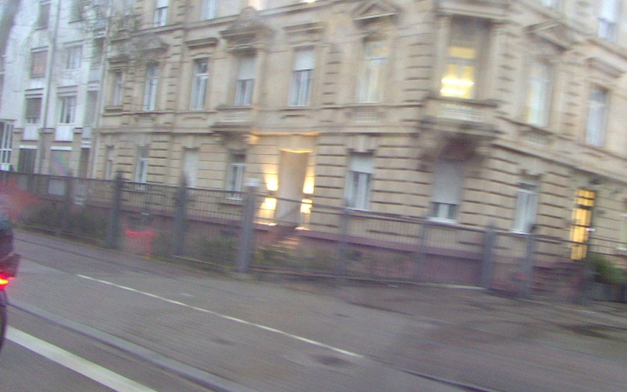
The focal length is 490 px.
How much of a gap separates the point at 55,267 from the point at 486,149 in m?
11.6

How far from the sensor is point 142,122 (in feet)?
83.1

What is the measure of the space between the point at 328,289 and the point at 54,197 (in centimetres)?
1103

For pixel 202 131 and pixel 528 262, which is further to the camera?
pixel 202 131

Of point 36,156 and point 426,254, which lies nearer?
point 426,254

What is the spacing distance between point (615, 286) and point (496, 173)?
5.74 metres

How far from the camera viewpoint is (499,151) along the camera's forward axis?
15656 mm

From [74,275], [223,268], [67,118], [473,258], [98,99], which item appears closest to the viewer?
[74,275]

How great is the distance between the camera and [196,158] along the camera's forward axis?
75.8 ft

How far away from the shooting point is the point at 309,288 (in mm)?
11314

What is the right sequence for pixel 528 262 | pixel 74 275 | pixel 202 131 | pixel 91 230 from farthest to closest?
pixel 202 131 > pixel 91 230 > pixel 528 262 > pixel 74 275

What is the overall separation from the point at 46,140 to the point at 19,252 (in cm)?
2915

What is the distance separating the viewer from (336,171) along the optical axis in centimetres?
1768

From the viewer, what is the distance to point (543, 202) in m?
16.5

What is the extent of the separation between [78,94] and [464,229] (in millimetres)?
23187

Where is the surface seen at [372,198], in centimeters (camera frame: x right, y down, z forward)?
(201, 10, 1657)

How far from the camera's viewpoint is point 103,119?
2765 centimetres

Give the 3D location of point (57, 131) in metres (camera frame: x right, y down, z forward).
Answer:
(-14.46, -3.47, 30.73)

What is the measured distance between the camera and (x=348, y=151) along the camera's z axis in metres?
17.5

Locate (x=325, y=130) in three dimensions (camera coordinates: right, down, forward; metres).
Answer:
(0.48, -2.25, 18.00)

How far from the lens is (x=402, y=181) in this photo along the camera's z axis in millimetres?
16007

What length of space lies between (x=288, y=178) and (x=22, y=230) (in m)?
15.4
